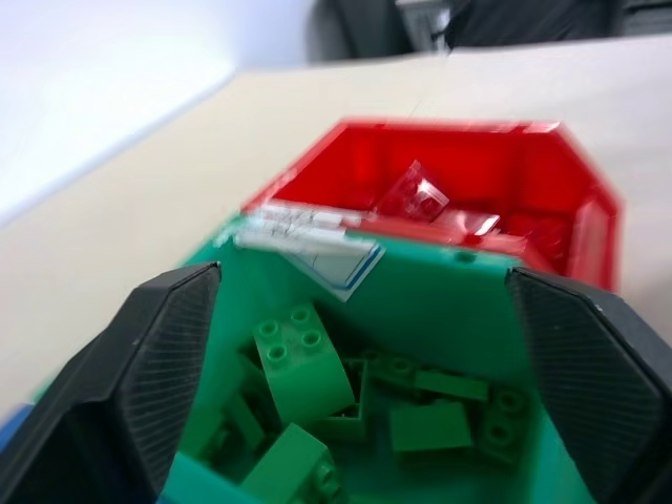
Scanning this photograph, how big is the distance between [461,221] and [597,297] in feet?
0.594

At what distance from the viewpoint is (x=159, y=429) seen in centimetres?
6.7

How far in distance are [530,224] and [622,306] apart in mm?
199

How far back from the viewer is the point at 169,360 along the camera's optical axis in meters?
0.071

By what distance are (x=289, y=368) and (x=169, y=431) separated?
11.8 cm

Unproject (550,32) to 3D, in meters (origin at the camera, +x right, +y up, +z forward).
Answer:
(0.447, 0.461, 0.848)

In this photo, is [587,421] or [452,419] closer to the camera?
[587,421]

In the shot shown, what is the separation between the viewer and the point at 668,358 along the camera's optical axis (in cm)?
6.0

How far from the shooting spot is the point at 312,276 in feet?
0.704

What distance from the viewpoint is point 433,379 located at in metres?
0.194

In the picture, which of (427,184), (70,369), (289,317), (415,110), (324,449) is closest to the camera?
(70,369)

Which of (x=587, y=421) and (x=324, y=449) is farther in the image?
(x=324, y=449)

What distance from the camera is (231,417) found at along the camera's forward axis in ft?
0.662

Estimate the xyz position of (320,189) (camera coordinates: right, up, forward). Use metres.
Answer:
(-0.010, 0.043, 0.280)

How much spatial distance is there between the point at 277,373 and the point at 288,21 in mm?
819

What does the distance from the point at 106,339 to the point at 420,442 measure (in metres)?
0.144

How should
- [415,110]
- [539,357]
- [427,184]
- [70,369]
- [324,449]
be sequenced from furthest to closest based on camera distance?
[415,110] > [427,184] > [324,449] > [539,357] > [70,369]

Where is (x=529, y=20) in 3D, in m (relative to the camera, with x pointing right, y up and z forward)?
(0.406, 0.489, 0.855)

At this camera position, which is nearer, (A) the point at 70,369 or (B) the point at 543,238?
(A) the point at 70,369

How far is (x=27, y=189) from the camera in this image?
0.482m

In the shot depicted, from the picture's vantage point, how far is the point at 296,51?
838 mm

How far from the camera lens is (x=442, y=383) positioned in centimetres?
19.1

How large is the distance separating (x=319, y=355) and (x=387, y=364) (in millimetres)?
39
